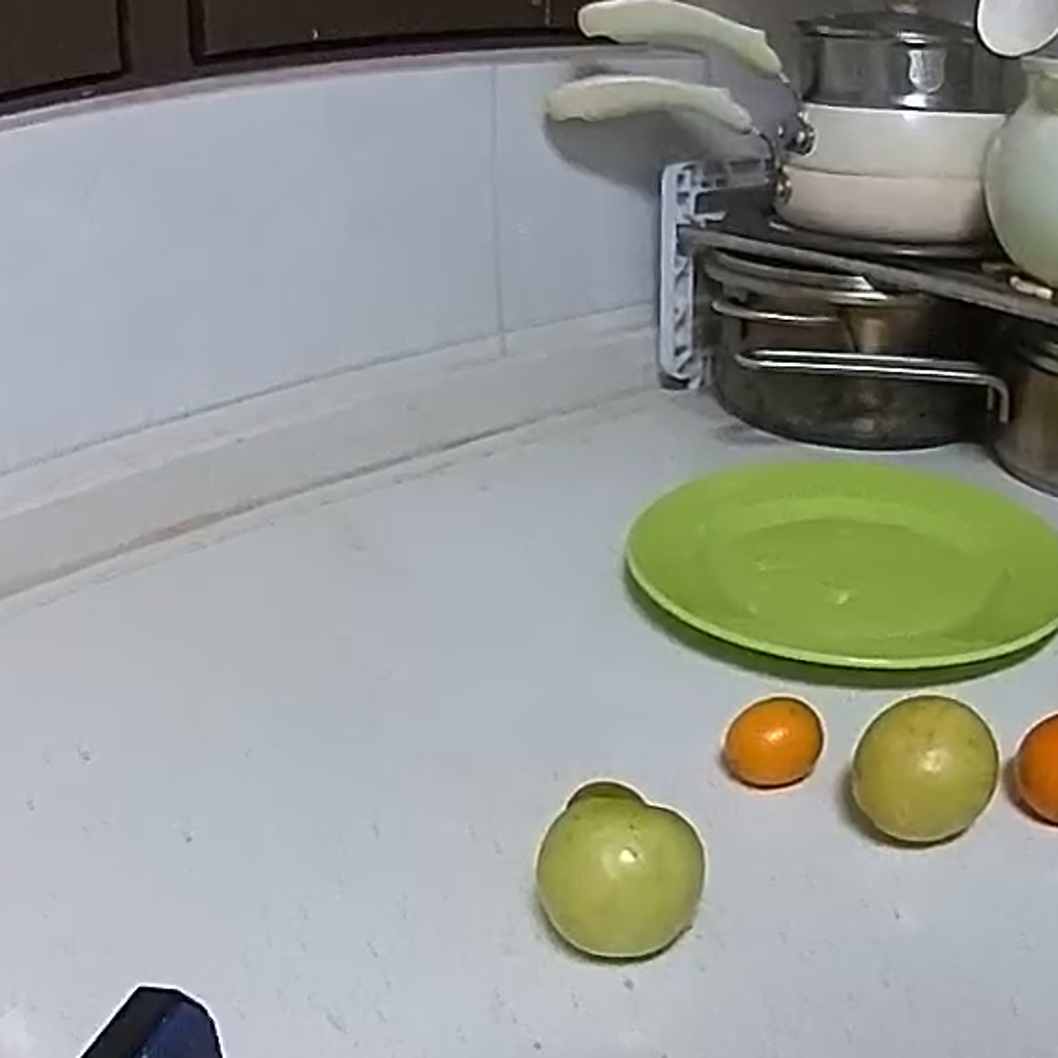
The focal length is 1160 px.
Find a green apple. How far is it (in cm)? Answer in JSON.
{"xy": [621, 875], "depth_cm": 32.9}
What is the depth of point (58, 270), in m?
0.519
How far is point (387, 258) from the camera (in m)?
0.656
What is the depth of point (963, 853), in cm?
39.1
